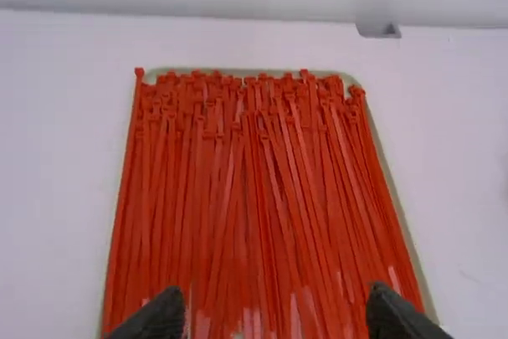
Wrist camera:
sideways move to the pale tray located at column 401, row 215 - right 12 centimeters
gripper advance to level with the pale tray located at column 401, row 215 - 20 centimeters
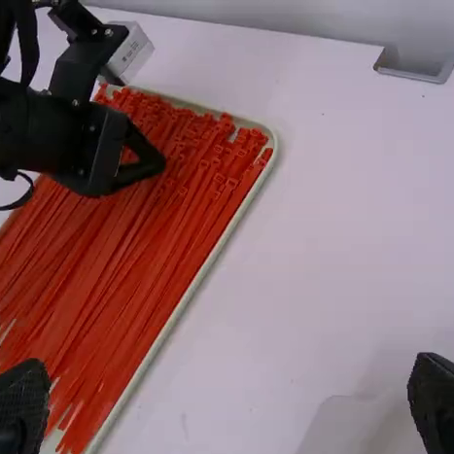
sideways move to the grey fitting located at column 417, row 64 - right 17 centimeters
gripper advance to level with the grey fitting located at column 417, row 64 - 31 centimeters
